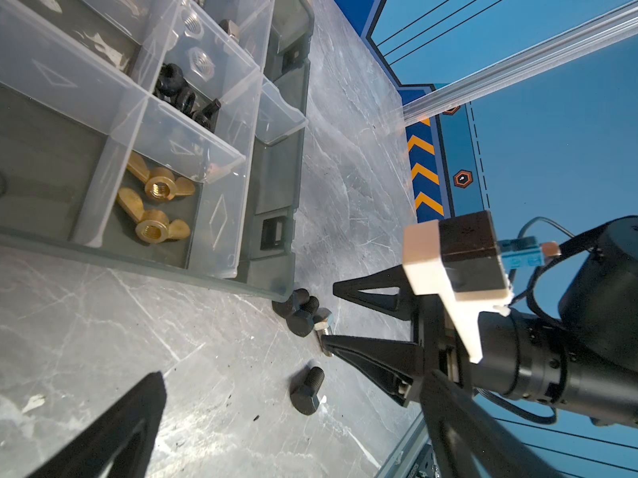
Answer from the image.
Camera distance of the surface at (116, 42)? Measure in inches. Tell me briefly.
Somewhere near 6.4 inches.
How far does the surface at (163, 369) sit from the surface at (501, 26)? Measure in inches. Tell me briefly.
I get 31.5 inches.
Under 15 inches from the camera, the surface at (112, 29)?
Yes
Which one is deeper in the image, the surface at (564, 430) or the surface at (333, 369)? Tell me briefly.
I think the surface at (564, 430).
How much distance lies between the surface at (564, 430) and the surface at (156, 203), point to point? Measure in inches. Tell me briefly.
roughly 33.0 inches
